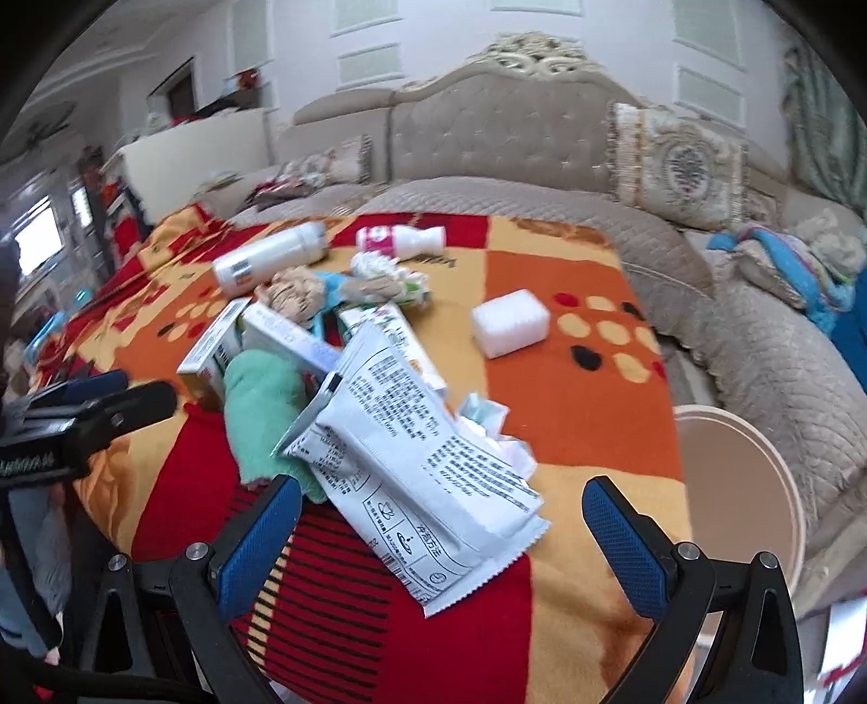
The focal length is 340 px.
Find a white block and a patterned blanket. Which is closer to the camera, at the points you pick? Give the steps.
White block: at (513, 321), depth ~ 25.1 cm
Patterned blanket: at (332, 626), depth ~ 12.8 cm
Compare the depths: 12.8 < 25.1
Closer: patterned blanket
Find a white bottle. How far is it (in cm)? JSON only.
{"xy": [393, 240], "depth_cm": 38.6}
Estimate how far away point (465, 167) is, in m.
1.354
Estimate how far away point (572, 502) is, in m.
0.172
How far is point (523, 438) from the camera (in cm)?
20.7
